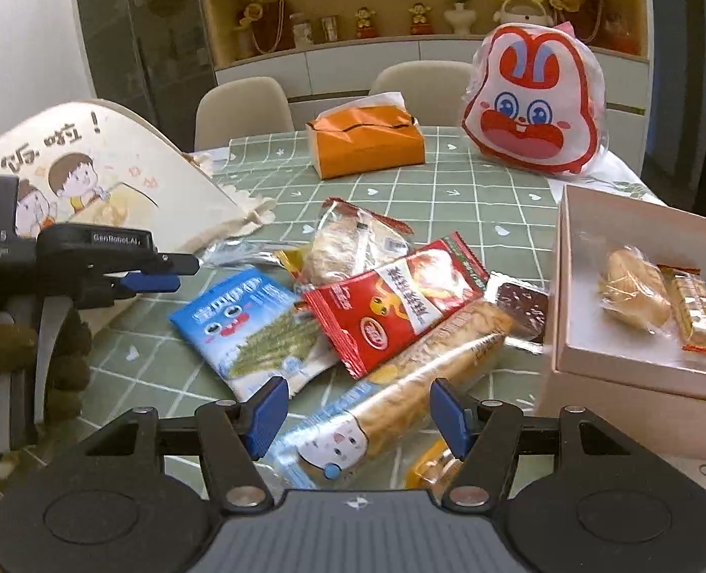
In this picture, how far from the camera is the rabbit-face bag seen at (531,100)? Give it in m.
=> 0.412 m
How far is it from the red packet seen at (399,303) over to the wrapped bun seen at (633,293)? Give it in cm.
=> 16.7 cm
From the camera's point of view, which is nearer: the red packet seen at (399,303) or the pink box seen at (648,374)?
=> The pink box
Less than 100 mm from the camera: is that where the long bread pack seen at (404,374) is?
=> No
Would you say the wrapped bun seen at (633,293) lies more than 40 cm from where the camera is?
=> No
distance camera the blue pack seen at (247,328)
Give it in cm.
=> 25.9 cm
